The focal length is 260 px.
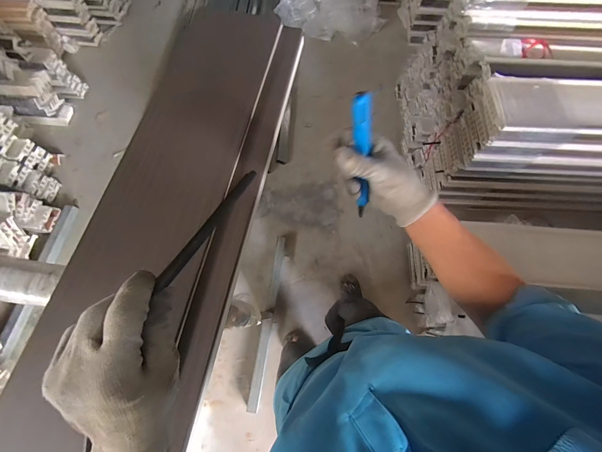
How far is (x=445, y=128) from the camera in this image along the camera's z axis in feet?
3.911

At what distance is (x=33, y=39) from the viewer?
5.436 feet

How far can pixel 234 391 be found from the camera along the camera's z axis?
47.46 inches

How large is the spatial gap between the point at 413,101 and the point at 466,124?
686mm

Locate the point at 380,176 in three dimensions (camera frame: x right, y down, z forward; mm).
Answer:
(91, -57, 293)

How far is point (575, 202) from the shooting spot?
4.478ft

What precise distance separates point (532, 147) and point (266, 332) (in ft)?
4.286

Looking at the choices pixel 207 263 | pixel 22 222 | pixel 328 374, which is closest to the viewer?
pixel 328 374

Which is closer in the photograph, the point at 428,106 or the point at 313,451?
the point at 313,451

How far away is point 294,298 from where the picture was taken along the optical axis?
1324 millimetres

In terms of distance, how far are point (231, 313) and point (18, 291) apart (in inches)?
13.30

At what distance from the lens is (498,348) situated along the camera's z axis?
223mm

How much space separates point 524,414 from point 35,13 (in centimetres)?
275.7

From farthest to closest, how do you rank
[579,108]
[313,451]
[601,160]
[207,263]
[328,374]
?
[601,160] > [579,108] > [207,263] > [328,374] > [313,451]

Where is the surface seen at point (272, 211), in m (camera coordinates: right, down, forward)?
(-0.159, -0.083, 1.439)

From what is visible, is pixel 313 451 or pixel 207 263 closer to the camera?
pixel 313 451

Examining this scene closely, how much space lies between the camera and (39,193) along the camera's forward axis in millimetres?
1378

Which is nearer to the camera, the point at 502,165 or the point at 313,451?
the point at 313,451

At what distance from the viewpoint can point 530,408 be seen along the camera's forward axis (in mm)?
170

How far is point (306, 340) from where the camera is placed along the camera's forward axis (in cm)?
124.4

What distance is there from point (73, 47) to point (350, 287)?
2530 mm

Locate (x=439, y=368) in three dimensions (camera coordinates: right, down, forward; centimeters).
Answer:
(11.8, 12.1, 21.7)

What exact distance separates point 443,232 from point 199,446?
1.407 meters
